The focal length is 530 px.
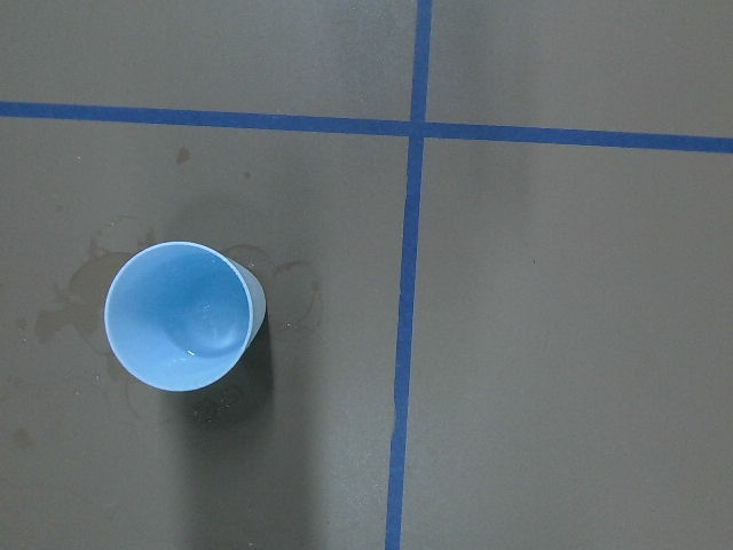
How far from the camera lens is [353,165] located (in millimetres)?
353

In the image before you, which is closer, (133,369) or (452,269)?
(133,369)

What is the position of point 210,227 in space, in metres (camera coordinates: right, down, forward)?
(-0.106, -0.031, 0.356)

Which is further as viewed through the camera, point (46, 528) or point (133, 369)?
point (46, 528)

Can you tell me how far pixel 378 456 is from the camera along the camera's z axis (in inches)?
14.03

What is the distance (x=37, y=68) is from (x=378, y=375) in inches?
12.19

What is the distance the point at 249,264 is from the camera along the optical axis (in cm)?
35.7

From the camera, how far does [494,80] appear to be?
0.351 metres

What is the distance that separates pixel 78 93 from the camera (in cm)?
35.5

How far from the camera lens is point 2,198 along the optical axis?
35.7cm

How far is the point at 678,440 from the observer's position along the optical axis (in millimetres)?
354

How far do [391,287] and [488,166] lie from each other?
0.338 feet

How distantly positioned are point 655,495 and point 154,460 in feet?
1.115

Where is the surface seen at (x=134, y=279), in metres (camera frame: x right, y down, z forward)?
(-0.127, 0.003, 0.290)

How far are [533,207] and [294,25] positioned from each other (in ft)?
0.656

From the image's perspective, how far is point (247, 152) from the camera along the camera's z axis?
0.354 meters
